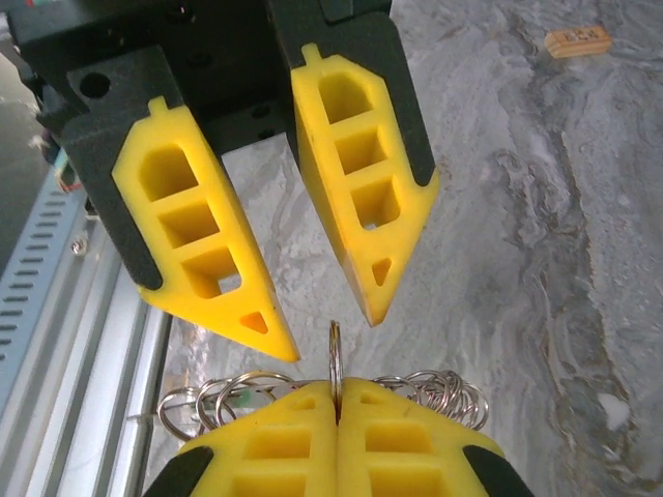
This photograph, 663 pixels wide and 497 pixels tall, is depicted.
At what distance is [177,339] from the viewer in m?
0.280

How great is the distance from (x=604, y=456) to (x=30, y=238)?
43.7cm

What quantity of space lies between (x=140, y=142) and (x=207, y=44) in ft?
0.103

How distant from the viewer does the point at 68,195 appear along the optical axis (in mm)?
345

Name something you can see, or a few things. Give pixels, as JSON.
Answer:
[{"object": "keyring", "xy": [335, 357]}]

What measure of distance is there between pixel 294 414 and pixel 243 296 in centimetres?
2.8

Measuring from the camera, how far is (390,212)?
3.98 inches

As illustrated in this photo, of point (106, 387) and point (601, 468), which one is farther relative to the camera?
point (106, 387)

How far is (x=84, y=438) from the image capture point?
24.9cm

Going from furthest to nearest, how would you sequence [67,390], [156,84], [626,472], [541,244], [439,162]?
1. [439,162]
2. [541,244]
3. [67,390]
4. [626,472]
5. [156,84]

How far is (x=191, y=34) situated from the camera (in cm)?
9.3

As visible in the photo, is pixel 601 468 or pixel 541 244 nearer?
pixel 601 468

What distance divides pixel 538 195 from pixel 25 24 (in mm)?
353

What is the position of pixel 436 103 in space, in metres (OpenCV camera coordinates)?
(0.103, -0.146, 0.402)

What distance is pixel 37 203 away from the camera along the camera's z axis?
341 mm

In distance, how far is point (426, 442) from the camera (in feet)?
0.217

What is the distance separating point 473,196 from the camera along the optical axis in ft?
1.124

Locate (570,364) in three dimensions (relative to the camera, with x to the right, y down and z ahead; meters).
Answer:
(0.159, 0.078, 0.269)
